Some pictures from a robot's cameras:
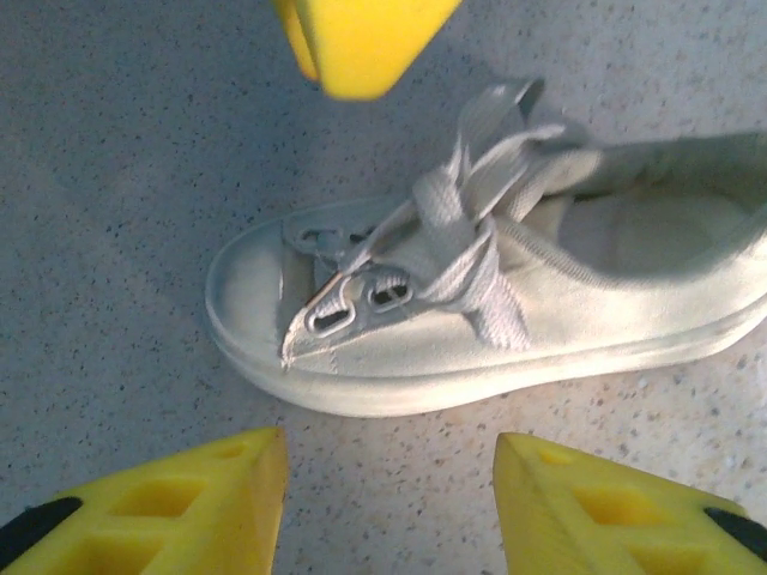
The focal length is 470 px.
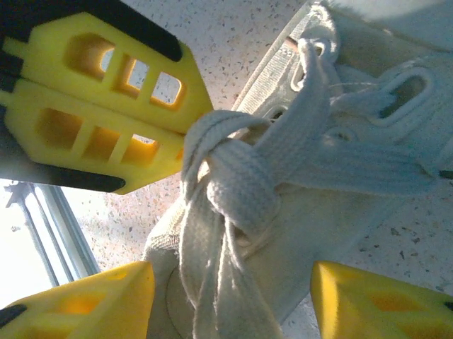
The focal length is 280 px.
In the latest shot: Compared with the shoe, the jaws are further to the left in the image.
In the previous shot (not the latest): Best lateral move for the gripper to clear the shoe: left.
